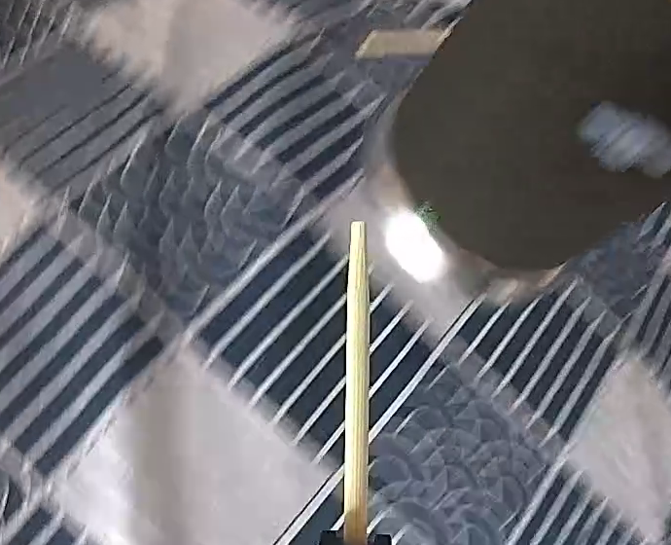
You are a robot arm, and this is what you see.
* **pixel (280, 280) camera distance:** 22.8 cm
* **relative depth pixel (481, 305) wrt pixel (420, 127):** 3.3 cm
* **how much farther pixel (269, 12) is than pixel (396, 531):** 8.2 cm
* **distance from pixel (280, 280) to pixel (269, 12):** 14.8 cm
